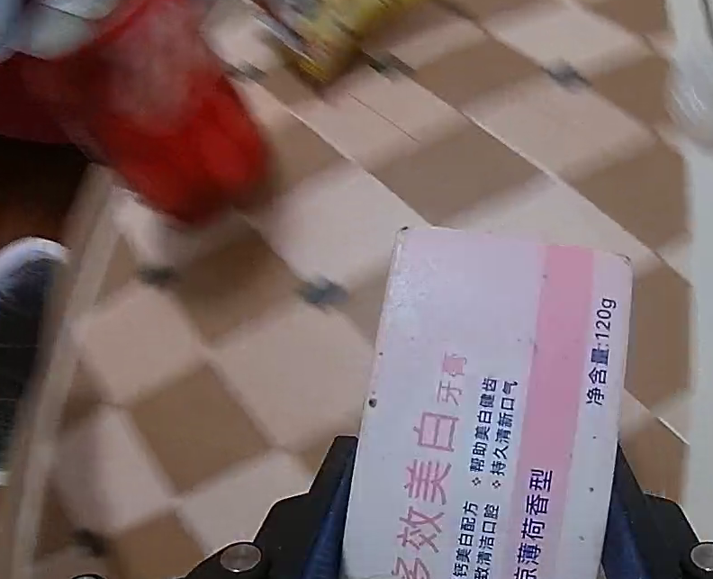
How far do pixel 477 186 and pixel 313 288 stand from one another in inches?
2.78

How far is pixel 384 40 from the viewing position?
0.247 metres

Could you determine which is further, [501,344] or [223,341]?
[223,341]

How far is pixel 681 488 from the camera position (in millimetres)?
138

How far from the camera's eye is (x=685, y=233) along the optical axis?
0.170m

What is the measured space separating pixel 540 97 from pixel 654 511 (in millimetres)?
178

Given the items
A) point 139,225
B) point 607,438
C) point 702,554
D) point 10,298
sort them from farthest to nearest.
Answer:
point 10,298 → point 139,225 → point 607,438 → point 702,554

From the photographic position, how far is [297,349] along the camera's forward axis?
0.633 feet

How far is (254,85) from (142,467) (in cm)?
17.9

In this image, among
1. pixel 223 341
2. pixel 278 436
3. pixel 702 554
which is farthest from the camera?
pixel 223 341

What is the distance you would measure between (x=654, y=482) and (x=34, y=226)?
1.094 m

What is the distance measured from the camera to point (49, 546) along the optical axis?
0.191 meters

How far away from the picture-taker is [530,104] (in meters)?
0.210

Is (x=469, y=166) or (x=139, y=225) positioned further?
(x=139, y=225)

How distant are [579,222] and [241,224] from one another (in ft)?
0.430

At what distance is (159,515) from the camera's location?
0.599 ft

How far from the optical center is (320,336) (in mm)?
193

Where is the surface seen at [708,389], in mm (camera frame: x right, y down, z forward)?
(110, 32, 148)

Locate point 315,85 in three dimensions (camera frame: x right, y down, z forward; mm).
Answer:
(-22, -93, 245)

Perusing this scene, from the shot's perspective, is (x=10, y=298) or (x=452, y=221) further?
(x=10, y=298)

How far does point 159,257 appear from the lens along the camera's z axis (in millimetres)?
228

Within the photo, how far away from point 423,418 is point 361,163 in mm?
143

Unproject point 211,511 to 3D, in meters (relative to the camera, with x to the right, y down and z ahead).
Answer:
(-0.053, 0.075, 0.178)
